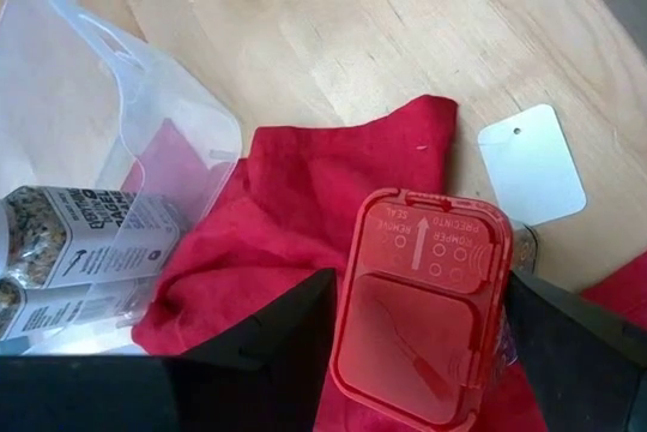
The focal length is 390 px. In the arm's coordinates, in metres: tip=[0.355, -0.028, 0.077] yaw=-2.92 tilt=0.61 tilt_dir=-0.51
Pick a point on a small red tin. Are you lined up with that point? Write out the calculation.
Small red tin: pixel (423, 305)
Where the gripper would land, going straight down: (411, 287)
Offset right in the picture ≈ 0.004 m
Offset up in the picture ≈ -0.004 m
Picture right, in the arm's axes = (cos(yaw), sin(yaw)) = (cos(-2.92), sin(-2.92)) = (-0.976, -0.220)
Picture up, in the arm's axes = (-sin(yaw), cos(yaw)) = (0.220, -0.976)
Move = offset right · picture right + offset up · picture up = 0.004 · (-0.976, -0.220) + (-0.004) · (0.220, -0.976) = (-0.005, 0.003) m
New position = tip + move = (0.355, -0.028) + (-0.005, 0.003) = (0.350, -0.025) m
Distance to move = √((-0.005)² + 0.003²) = 0.006 m
Lined up (within 0.02 m)? 0.006 < 0.02, so yes
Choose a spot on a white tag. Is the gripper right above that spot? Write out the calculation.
White tag: pixel (531, 162)
Where the gripper would land, going straight down: (411, 287)
Offset right in the picture ≈ 0.024 m
Offset up in the picture ≈ 0.048 m
Picture right, in the arm's axes = (cos(yaw), sin(yaw)) = (cos(-2.92), sin(-2.92)) = (-0.976, -0.220)
Picture up, in the arm's axes = (-sin(yaw), cos(yaw)) = (0.220, -0.976)
Move = offset right · picture right + offset up · picture up = 0.024 · (-0.976, -0.220) + 0.048 · (0.220, -0.976) = (-0.013, -0.052) m
New position = tip + move = (0.355, -0.028) + (-0.013, -0.052) = (0.342, -0.080) m
Distance to move = √((-0.013)² + (-0.052)²) = 0.054 m
Lined up (within 0.02 m)? 0.054 ≥ 0.02, so no
